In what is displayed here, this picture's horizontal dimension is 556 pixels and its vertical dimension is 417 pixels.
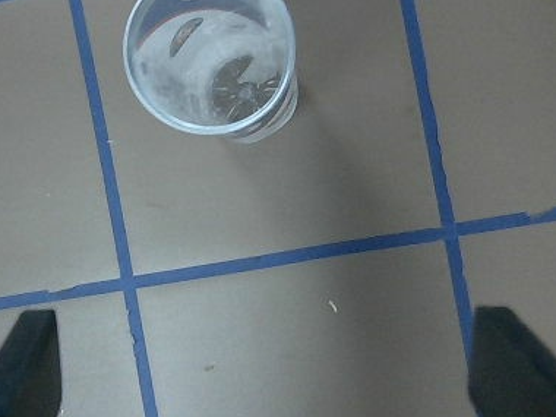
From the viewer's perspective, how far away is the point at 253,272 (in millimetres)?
514

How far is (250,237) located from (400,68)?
16.5cm

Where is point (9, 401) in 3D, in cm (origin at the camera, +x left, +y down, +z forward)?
(4.4, 3.1, 11.0)

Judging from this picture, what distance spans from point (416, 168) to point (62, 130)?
0.873ft

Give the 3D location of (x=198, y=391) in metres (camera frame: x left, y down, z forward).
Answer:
(0.060, 0.137, 0.522)

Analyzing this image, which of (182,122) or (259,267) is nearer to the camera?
(182,122)

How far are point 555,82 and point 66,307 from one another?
0.395 meters

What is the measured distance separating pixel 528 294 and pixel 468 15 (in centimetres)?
20.3

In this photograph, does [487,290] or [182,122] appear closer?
[182,122]

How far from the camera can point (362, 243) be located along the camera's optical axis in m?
0.510

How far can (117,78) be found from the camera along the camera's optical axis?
1.659 ft

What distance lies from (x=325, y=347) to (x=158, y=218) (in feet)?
0.510

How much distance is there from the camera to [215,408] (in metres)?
0.523

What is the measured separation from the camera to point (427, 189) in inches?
19.89

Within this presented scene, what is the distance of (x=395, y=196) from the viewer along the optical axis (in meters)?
0.506

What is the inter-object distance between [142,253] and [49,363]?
0.384 meters

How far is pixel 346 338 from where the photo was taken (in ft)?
1.691

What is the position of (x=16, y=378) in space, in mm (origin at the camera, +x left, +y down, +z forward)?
(44, 29, 114)

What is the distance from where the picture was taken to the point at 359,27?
498 millimetres

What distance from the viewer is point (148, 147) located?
0.509 m
